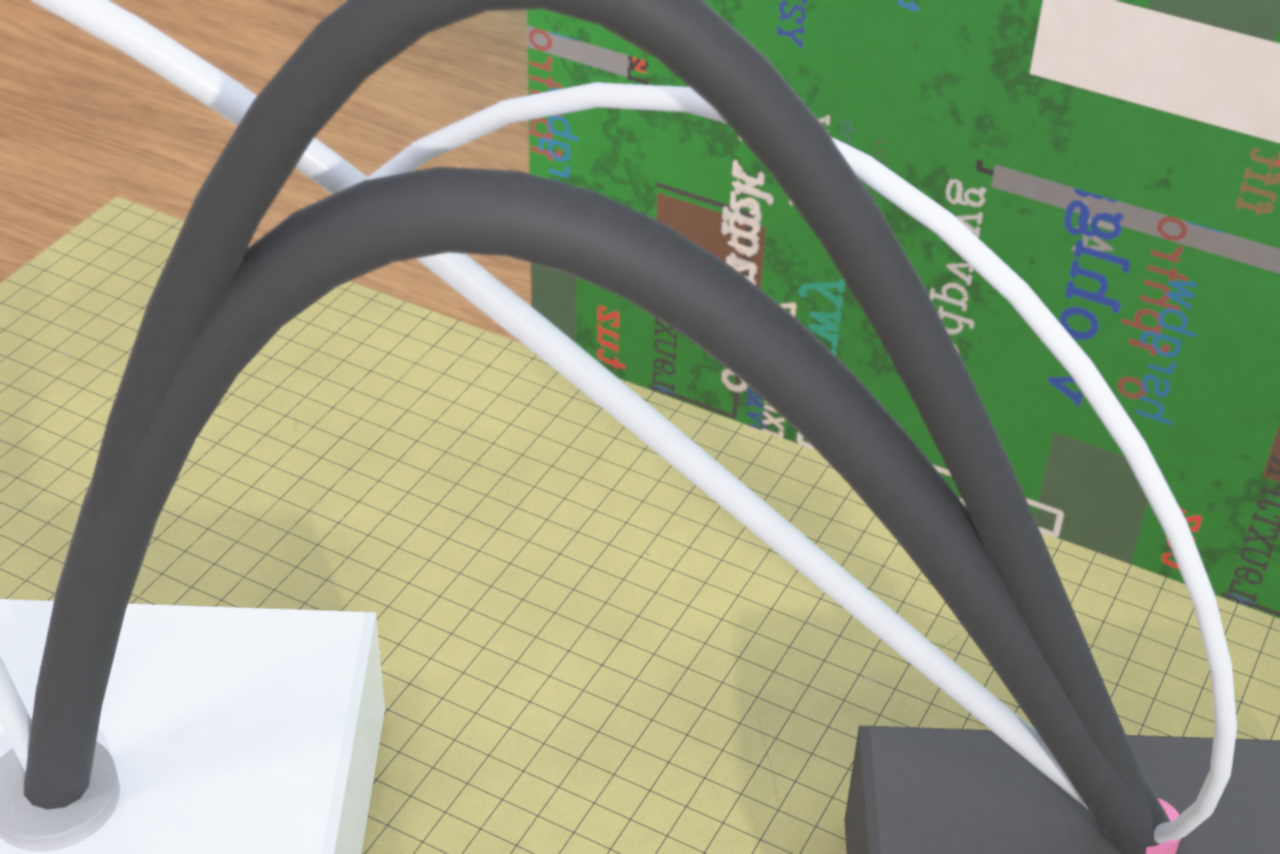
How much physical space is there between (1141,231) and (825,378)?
0.49 m

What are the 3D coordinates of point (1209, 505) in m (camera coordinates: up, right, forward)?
(-0.033, 0.241, 0.809)

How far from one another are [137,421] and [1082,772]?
0.18m

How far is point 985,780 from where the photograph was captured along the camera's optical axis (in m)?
0.39

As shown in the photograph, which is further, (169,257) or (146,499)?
(146,499)

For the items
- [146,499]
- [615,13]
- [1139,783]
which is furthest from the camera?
[1139,783]

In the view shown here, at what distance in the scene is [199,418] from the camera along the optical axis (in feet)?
0.98

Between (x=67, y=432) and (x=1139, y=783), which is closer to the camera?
(x=1139, y=783)

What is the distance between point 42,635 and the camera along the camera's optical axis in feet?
1.36

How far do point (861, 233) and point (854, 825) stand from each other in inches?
6.93

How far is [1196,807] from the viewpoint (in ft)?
1.14

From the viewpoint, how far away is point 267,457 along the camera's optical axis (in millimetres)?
512

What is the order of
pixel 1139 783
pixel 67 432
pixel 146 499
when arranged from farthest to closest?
pixel 67 432 > pixel 1139 783 > pixel 146 499

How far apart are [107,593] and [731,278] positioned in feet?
0.41

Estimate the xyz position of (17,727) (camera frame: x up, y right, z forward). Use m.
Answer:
(-0.057, -0.119, 0.366)

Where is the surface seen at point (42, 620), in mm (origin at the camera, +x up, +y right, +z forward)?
(-42, -130, 417)

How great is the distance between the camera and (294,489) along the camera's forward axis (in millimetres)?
503

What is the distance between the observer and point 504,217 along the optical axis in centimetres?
26.9

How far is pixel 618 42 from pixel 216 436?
359 millimetres

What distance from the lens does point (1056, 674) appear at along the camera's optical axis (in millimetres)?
338

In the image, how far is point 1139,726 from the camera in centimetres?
44.9
